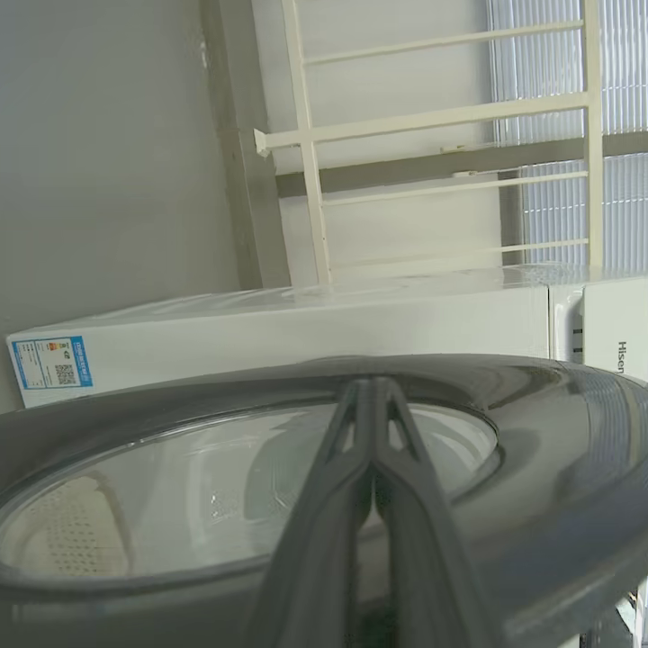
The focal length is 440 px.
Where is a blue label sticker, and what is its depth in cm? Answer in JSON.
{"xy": [49, 356], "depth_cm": 53.7}
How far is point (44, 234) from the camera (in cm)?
59.7
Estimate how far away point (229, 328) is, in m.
0.494
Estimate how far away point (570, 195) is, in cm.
112.8
